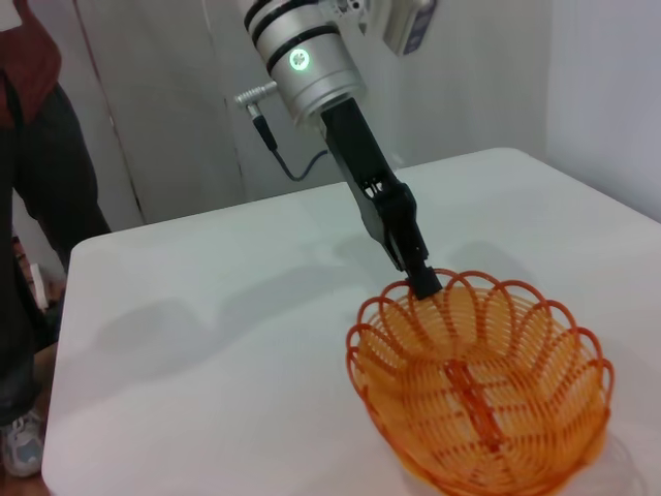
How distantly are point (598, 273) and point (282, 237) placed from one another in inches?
13.29

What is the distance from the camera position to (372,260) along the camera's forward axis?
2.159ft

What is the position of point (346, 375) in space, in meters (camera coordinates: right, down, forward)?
(0.007, 0.101, 0.502)

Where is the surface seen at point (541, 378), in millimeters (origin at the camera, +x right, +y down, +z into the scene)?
(134, 84, 413)

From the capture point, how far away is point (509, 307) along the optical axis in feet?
1.43

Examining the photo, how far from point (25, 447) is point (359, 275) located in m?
1.05

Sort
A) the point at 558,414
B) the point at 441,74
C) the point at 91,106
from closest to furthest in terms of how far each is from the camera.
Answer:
1. the point at 558,414
2. the point at 441,74
3. the point at 91,106

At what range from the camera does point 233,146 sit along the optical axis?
1892 millimetres

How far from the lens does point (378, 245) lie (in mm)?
686

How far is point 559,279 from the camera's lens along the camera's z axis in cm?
59.9

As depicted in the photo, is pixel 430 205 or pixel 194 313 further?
pixel 430 205

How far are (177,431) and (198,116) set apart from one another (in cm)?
148.9

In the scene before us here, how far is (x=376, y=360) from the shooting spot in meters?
0.43

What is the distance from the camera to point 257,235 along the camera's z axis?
734 mm

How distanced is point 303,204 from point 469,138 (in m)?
0.41

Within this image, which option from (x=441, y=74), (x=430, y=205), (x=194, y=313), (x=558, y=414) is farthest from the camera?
(x=441, y=74)

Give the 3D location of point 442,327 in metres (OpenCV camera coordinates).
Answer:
(0.075, 0.055, 0.446)

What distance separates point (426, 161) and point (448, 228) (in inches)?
23.04

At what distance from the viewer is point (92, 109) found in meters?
1.76

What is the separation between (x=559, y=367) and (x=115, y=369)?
357 millimetres

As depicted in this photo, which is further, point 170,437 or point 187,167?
point 187,167

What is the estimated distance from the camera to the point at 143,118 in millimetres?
1812

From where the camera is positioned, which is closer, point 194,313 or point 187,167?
point 194,313
